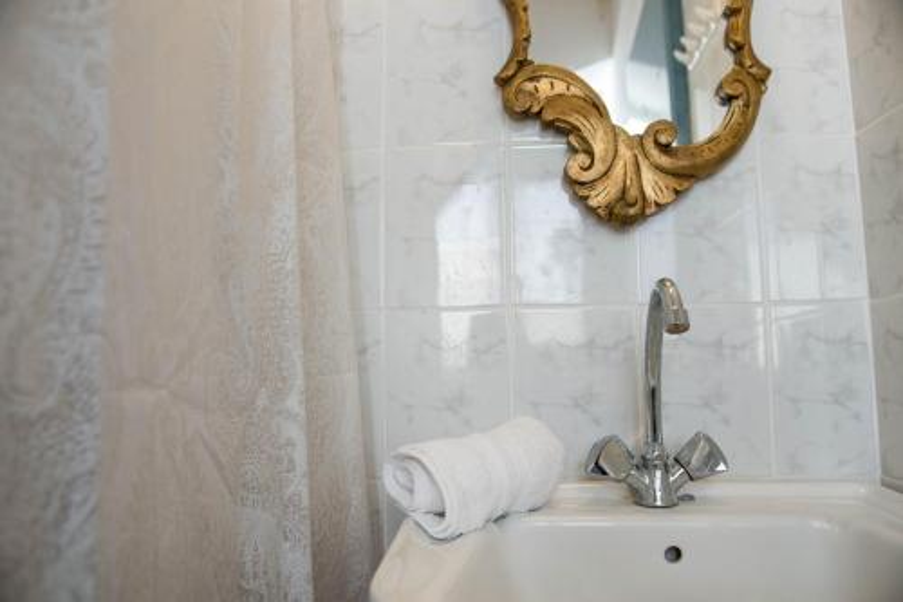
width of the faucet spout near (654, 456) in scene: 126 mm
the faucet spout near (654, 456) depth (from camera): 721 mm
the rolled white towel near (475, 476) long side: 167 mm
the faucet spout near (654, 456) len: 248 mm
